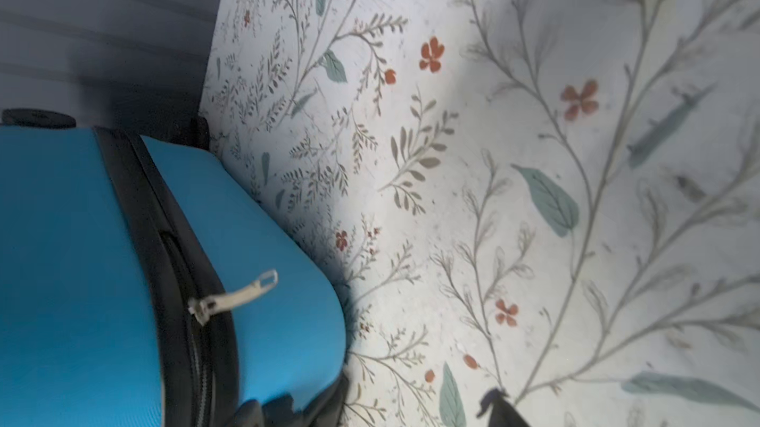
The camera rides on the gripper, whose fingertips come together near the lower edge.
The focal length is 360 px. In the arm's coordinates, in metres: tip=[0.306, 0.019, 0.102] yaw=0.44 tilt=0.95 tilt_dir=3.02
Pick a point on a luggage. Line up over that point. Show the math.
Luggage: at (66, 391)
Spot straight below the gripper: (531, 341)
Offset right in the image: about -0.104 m
Offset up in the image: about -0.011 m
Image right, in the arm's axes = (cos(yaw), sin(yaw)) = (cos(0.44), sin(0.44)) = (0.905, 0.426)
Image up, in the arm's axes = (-sin(yaw), cos(yaw)) = (-0.426, 0.905)
Move = offset right * image right + offset up * image up = -0.104 * (0.905, 0.426) + (-0.011) * (-0.426, 0.905) = (-0.089, -0.054) m
Target = tip + move = (0.306, 0.019) + (-0.089, -0.054) = (0.217, -0.035) m
Length of the move = sqrt((-0.089)^2 + (-0.054)^2) = 0.104 m
Lined up before moving (within 0.02 m)? 0.104 >= 0.02, so no
